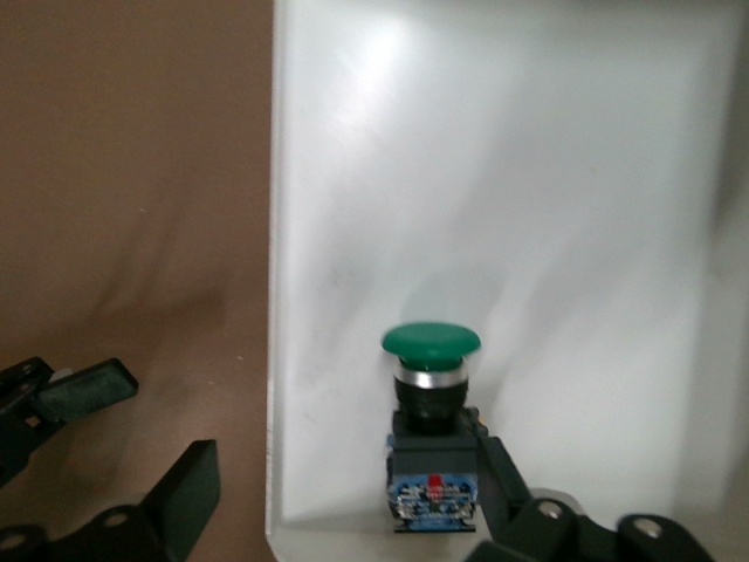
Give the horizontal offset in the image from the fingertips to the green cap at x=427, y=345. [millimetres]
30 mm to the right to line up with the green cap at x=427, y=345.
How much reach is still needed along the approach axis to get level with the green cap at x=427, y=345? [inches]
About 0.6 in, forward only.
